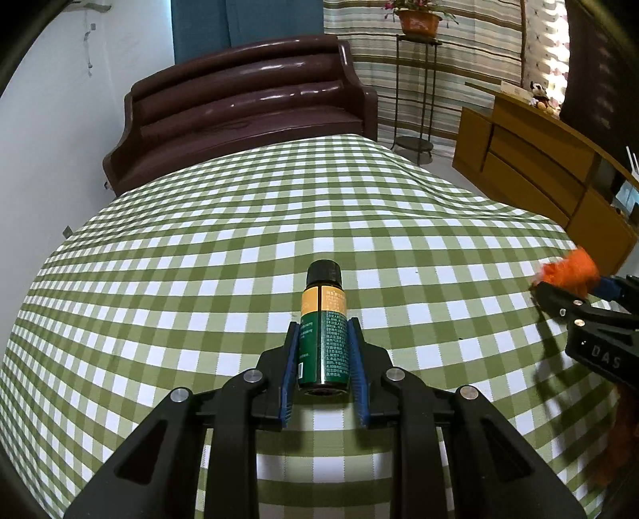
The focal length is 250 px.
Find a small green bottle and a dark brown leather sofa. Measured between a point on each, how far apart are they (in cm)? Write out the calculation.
Small green bottle: pixel (322, 335), depth ≈ 10.3 cm
Dark brown leather sofa: pixel (247, 103), depth ≈ 140.6 cm
Offset across the image ≈ 132.3 cm
Depth offset = 140.6 - 10.3 = 130.3 cm
Total distance = sqrt(offset across the image^2 + depth offset^2) = sqrt(132.3^2 + 130.3^2) = 185.7 cm
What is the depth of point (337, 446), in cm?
9.6
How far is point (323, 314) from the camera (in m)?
0.111
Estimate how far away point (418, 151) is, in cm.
143.4
